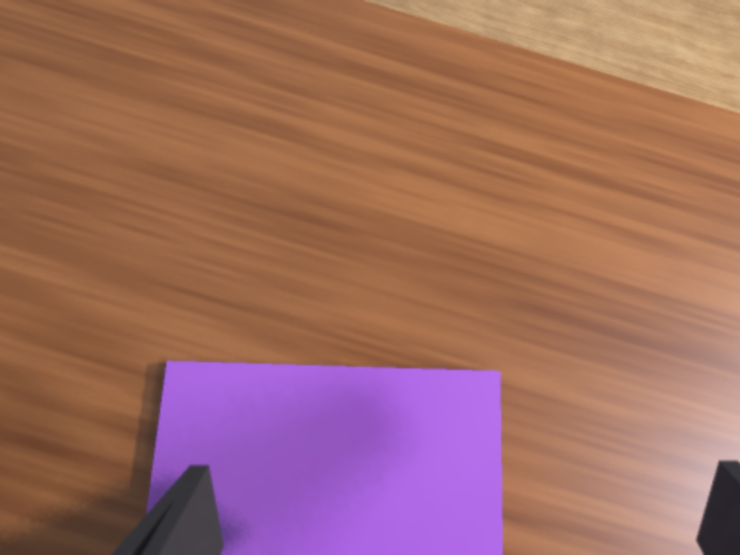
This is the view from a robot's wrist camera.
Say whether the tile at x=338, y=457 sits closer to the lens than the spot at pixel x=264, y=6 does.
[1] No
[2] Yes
[2] Yes
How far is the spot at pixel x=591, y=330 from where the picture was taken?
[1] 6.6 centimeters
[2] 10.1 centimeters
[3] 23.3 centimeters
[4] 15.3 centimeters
[4] 15.3 centimeters
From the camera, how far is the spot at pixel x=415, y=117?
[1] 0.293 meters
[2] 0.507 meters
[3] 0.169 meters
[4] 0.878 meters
[3] 0.169 meters
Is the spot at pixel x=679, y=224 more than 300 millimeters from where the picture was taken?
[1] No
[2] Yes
[1] No
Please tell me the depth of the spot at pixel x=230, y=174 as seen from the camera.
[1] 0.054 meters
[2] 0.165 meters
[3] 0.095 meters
[2] 0.165 meters
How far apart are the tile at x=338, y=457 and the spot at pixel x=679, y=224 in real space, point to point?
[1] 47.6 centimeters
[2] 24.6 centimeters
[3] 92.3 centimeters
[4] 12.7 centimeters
[4] 12.7 centimeters
